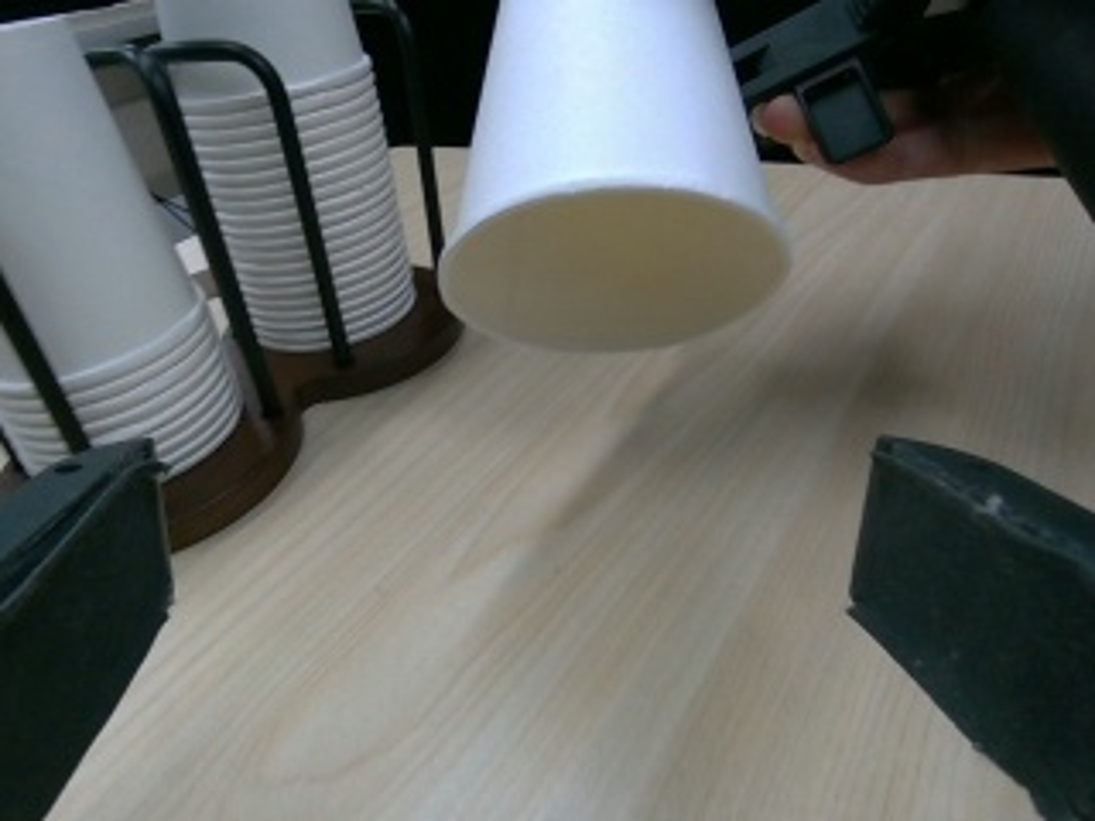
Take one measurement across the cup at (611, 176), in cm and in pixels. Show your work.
True span ≈ 6.0 cm
Opposite edges: (467, 176), (761, 176)
Span in pixels = 761 − 467 = 294 px
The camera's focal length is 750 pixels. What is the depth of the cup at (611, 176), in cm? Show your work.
Depth = focal length × true span / span in pixels = 750 × 6.0 / 294 = 15.3 cm
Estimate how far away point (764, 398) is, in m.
0.252
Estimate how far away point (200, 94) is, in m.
0.250
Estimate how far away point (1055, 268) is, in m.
0.298
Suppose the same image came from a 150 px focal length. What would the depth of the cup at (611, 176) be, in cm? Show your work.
Depth = focal length × true span / span in pixels = 150 × 6.0 / 294 = 3.1 cm
